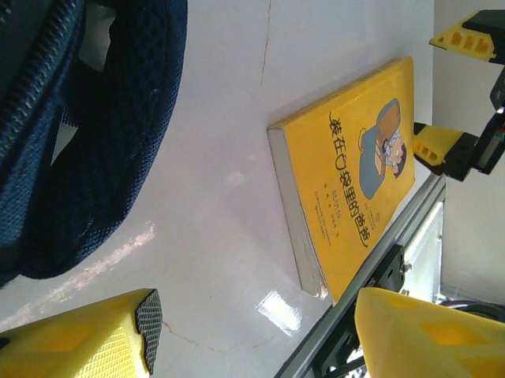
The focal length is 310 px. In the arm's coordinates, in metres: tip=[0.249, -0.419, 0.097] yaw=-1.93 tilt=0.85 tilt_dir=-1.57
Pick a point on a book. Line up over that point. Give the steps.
Book: pixel (342, 151)
Where the gripper would land: (138, 244)
Error right in the picture ~ 0.162 m
Error up in the picture ~ 0.035 m
Picture right, in the arm's axes = (cos(yaw), sin(yaw)) = (cos(-1.93), sin(-1.93)) = (-0.352, -0.936)
Picture up, in the arm's axes = (-sin(yaw), cos(yaw)) = (0.936, -0.352)
Move = error right * picture right + error up * picture up = 0.162 * (-0.352, -0.936) + 0.035 * (0.936, -0.352) = (-0.024, -0.164) m
New position = tip + move = (0.249, -0.419) + (-0.024, -0.164) = (0.225, -0.583) m
Distance to move = sqrt((-0.024)**2 + (-0.164)**2) = 0.166 m
Lined up to begin with (within 0.02 m)? 0.166 >= 0.02, so no
